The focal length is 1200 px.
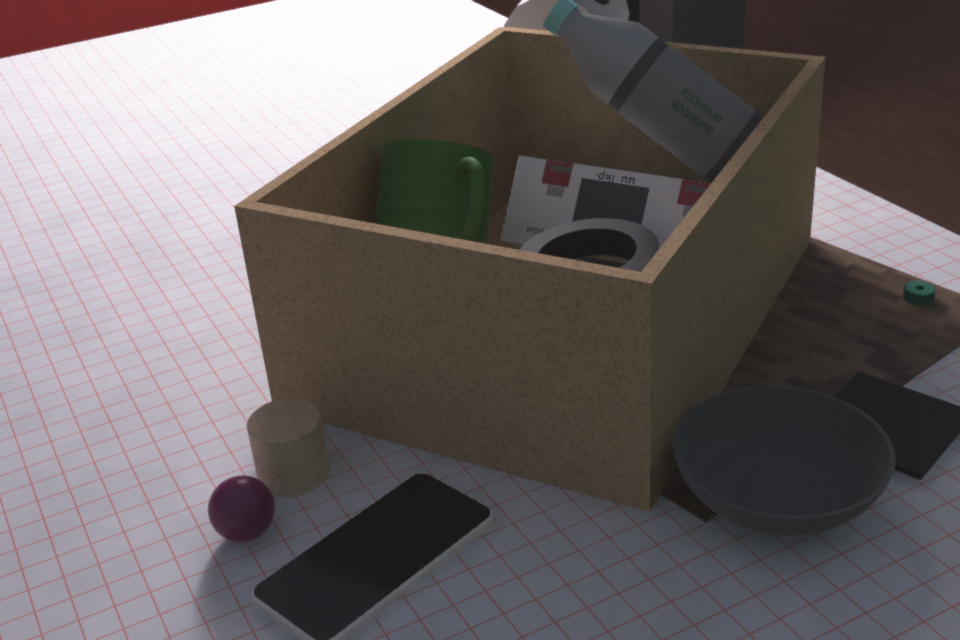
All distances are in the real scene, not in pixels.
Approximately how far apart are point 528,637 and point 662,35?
86.57 inches

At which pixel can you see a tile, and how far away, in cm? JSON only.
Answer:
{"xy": [906, 420], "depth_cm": 83.0}

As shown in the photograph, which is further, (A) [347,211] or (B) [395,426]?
(A) [347,211]

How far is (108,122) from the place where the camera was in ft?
4.761

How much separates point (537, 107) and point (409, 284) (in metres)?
0.403

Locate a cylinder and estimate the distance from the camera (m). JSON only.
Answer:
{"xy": [289, 446], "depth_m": 0.794}

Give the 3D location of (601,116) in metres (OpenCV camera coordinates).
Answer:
(0.111, -0.186, 1.096)

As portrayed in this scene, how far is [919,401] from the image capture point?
0.848 metres

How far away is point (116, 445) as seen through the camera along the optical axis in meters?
0.881

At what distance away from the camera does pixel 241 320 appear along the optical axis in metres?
1.024

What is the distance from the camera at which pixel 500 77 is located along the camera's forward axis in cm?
111.0

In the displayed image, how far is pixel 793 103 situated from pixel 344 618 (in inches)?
20.11

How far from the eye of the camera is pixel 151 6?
4.010 metres

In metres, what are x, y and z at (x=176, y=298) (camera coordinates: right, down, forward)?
(-0.269, -0.019, 1.065)

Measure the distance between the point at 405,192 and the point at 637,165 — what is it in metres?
0.293

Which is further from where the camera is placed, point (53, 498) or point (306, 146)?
point (306, 146)

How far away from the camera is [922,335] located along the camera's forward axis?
36.56 inches

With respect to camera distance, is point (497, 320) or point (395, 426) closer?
point (497, 320)

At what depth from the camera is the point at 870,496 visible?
0.711 m
